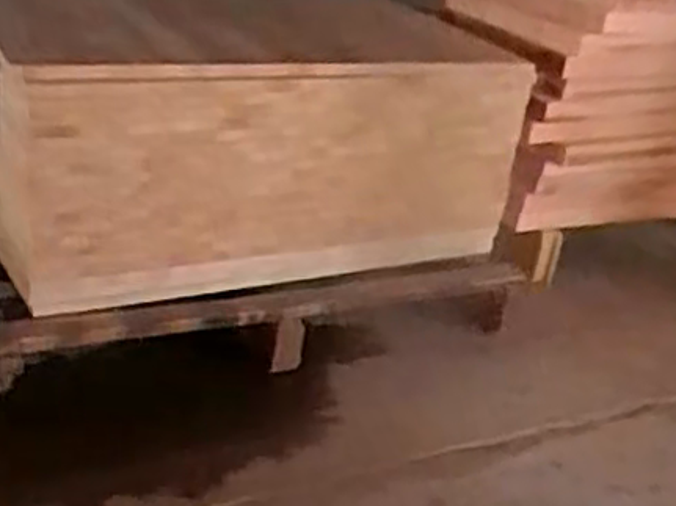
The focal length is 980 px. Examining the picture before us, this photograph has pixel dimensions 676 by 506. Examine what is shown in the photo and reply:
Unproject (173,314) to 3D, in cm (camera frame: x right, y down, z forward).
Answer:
(-23.1, 8.6, 135.8)

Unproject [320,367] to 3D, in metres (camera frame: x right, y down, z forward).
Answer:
(-0.027, 0.176, 1.504)

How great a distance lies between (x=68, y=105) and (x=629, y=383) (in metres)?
0.90

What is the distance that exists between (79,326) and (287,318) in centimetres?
29.8

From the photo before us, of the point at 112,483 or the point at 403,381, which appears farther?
the point at 403,381

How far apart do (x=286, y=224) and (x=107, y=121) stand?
0.33 m

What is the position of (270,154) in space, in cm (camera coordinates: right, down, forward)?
(-9.6, -14.0, 138.3)

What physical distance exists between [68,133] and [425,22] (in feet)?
2.82

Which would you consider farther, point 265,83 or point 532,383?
point 532,383

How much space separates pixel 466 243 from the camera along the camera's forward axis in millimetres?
1610

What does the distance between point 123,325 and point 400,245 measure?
18.31 inches

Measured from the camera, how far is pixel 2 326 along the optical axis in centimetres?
125.2

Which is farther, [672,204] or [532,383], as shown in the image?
[672,204]

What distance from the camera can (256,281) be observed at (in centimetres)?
145.5

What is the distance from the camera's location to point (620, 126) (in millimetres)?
1733

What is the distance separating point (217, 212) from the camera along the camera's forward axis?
1.37m

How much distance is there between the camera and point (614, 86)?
165.5 centimetres

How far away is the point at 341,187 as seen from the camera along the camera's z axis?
145.8 cm

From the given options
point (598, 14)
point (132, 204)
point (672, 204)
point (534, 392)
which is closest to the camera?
point (132, 204)

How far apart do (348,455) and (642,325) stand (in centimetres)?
60.4

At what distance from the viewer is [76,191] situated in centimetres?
125.6

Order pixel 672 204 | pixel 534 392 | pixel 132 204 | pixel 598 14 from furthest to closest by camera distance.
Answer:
pixel 672 204
pixel 598 14
pixel 534 392
pixel 132 204

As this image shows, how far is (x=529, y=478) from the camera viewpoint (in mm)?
1302
